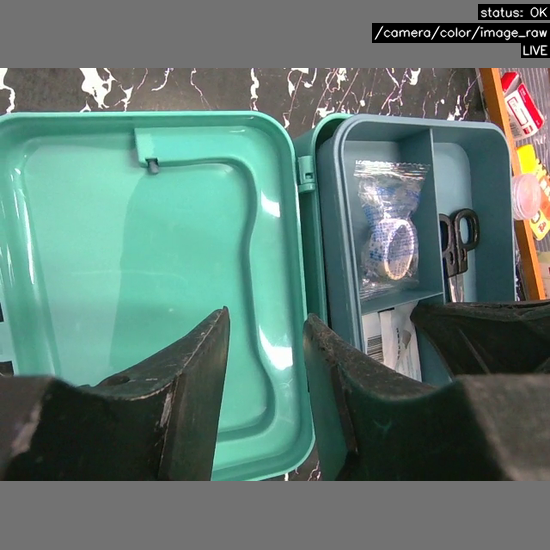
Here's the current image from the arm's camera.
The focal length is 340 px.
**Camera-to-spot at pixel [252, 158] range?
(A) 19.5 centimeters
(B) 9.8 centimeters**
(A)

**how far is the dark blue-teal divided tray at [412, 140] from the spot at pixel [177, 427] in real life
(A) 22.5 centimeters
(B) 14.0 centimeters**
(A)

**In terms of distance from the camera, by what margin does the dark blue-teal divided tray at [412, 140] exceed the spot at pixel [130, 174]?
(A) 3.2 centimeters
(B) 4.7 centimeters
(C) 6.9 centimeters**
(A)

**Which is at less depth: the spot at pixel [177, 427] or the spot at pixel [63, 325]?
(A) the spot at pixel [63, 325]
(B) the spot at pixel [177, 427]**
(B)

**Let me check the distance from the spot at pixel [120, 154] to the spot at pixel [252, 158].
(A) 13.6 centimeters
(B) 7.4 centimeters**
(B)

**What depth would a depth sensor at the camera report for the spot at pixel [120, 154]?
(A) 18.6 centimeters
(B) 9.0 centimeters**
(A)

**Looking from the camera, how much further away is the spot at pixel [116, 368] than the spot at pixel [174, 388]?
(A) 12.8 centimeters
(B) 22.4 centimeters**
(A)

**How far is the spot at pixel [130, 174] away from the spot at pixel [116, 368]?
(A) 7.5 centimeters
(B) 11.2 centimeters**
(B)

